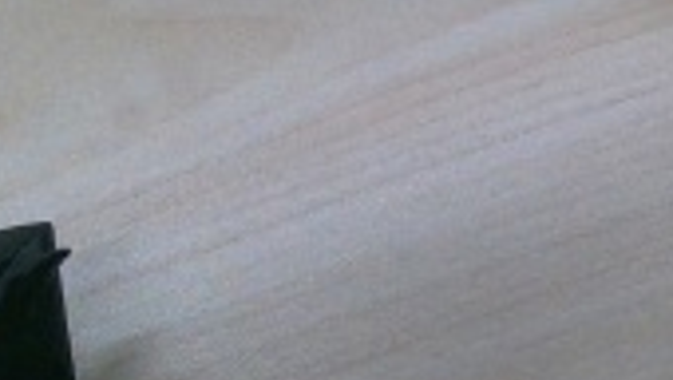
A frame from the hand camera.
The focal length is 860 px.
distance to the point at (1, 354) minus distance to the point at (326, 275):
-3 cm.
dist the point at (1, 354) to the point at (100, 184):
4 cm.
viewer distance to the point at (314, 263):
11 cm.
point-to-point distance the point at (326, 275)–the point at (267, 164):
2 cm.
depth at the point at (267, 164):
11 cm.
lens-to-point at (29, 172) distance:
12 cm.
